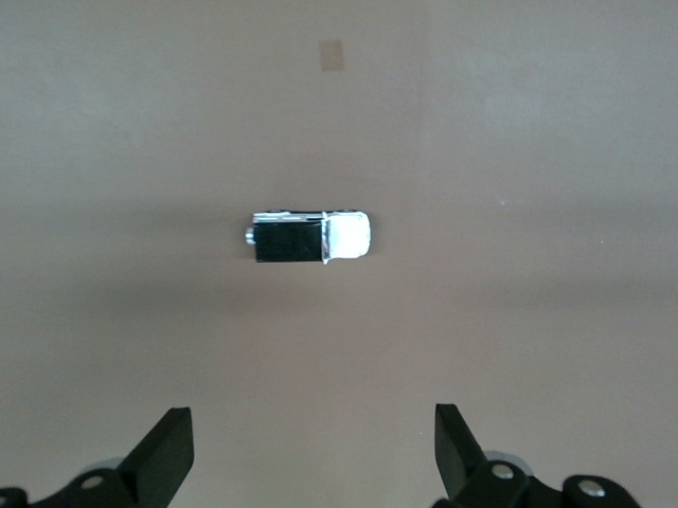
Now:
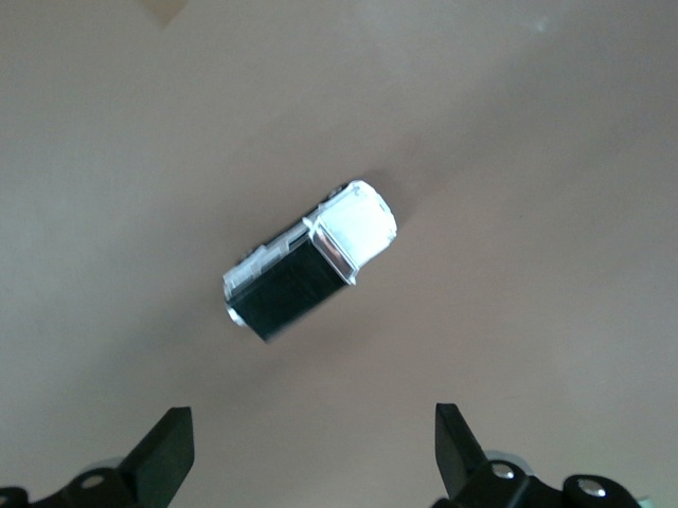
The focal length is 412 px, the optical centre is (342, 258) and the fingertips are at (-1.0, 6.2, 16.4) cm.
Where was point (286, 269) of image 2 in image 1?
[297, 229]
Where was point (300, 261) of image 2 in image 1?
[308, 230]
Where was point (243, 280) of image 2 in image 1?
[268, 219]
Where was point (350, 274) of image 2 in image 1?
[326, 258]
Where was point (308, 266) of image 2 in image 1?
[311, 236]
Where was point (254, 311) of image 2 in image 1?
[263, 240]
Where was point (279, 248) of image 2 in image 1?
[299, 217]
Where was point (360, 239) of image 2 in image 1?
[343, 244]
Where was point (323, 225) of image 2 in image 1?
[330, 222]
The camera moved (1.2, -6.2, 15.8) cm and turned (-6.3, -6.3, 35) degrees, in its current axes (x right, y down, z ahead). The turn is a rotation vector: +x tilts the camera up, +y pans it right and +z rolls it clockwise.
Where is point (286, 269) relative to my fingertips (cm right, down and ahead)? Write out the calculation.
Match in image 1: (297, 229)
Lens distortion: small
Corrected for the turn = (297, 229) rotated by (6.3, 6.3, -35) degrees = (318, 204)
Shift in y = 204 - 269 = -65 px
Pixels from centre = 204 - 258 = -54 px
Depth = (focal length * move down - pixels from centre * move ahead) / shift = (412 * (-6.2) - (-54) * 15.8) / (-65) = (-2554.4 - (-853.2)) / (-65) = -1701.2 / (-65) = 26.2 cm
Right of the camera = (x - centre x) * depth / focal length = (286 - 342) * 26.2 / 412 = -3.6 cm
Down from the camera = (y - centre y) * depth / focal length = (269 - 258) * 26.2 / 412 = 0.7 cm
Offset = (right, down, depth) - fingertips = (-3.6, 0.7, 26.2) - (-1.0, 6.2, 16.4) = (-2.6, -5.5, 9.8) cm
If I closed now, would that point be between the fingertips? no
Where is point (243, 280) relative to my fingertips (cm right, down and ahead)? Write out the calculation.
Match in image 1: (268, 219)
Lens distortion: small
Corrected for the turn = (268, 219) rotated by (6.3, 6.3, -35) degrees = (289, 213)
Shift in y = 213 - 280 = -67 px
Pixels from centre = 213 - 258 = -45 px
Depth = (focal length * move down - pixels from centre * move ahead) / shift = (412 * (-6.2) - (-45) * 15.8) / (-67) = (-2554.4 - (-711)) / (-67) = -1843.4 / (-67) = 27.5 cm
Right of the camera = (x - centre x) * depth / focal length = (243 - 342) * 27.5 / 412 = -6.6 cm
Down from the camera = (y - centre y) * depth / focal length = (280 - 258) * 27.5 / 412 = 1.5 cm
Offset = (right, down, depth) - fingertips = (-6.6, 1.5, 27.5) - (-1.0, 6.2, 16.4) = (-5.6, -4.7, 11.1) cm
If I closed now, would that point be between the fingertips? no
